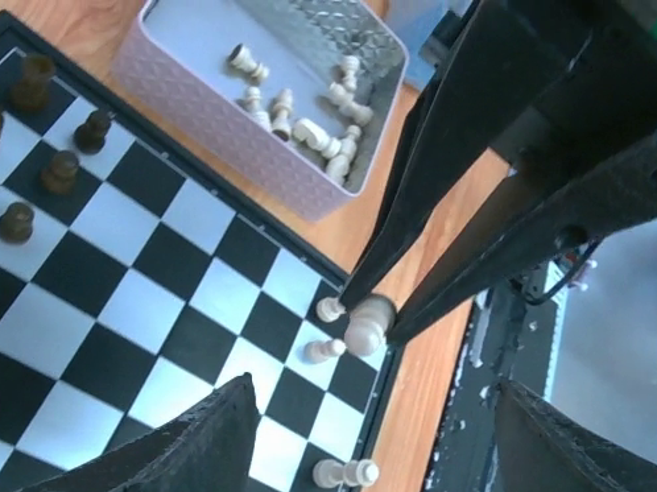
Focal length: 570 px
Along the tool axis, the board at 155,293 sits beyond the tool tip by 131 millimeters.
The off-center distance of the board from the gripper centerline is 125 millimeters to the left.
From the look of it, the pale pawn at 334,474 is 349 millimeters from the camera.
To line up with the pale pawn at 334,474, the gripper must shift left.
